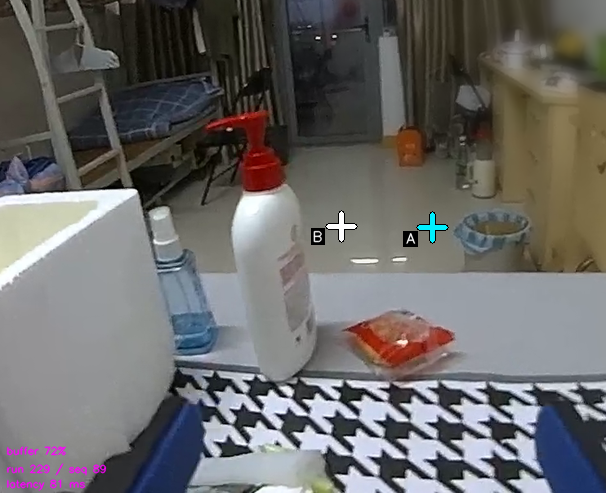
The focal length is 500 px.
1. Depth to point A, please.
roughly 2.36 meters
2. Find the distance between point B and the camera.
roughly 2.51 meters
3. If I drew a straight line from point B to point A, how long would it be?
roughly 0.45 meters
